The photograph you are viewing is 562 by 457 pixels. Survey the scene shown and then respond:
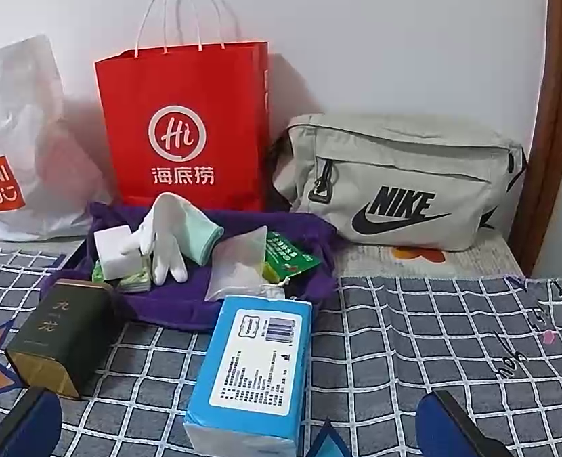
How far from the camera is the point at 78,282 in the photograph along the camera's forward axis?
429 millimetres

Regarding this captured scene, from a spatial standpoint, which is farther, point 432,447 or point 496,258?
point 496,258

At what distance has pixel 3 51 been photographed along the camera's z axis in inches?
17.03

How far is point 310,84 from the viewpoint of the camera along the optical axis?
64.8cm

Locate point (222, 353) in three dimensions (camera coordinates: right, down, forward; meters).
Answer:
(-0.051, 0.110, 0.355)

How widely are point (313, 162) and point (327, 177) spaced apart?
0.031 m

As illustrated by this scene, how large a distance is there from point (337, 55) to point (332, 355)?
0.456 metres

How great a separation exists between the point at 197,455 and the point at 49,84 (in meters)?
0.515

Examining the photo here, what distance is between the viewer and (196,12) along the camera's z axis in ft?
1.947

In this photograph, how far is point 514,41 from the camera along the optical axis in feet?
1.897

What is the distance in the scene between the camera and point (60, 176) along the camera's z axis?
21.89 inches

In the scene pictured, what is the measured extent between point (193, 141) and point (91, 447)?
41.9 cm

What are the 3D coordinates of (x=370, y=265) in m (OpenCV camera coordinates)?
(0.125, 0.049, 0.570)

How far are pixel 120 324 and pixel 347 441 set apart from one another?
11.07 inches

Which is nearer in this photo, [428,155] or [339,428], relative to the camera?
[339,428]

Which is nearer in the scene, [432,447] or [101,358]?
[432,447]

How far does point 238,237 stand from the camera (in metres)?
0.549

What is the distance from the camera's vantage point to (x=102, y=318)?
404mm

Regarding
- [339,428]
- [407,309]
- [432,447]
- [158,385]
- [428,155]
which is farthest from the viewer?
[428,155]

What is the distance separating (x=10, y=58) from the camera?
0.443 metres

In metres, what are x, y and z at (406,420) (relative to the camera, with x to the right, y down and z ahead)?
(0.118, 0.170, 0.338)

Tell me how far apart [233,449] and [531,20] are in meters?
0.759

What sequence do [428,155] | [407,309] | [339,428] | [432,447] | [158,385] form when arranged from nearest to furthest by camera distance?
[432,447] < [339,428] < [158,385] < [407,309] < [428,155]
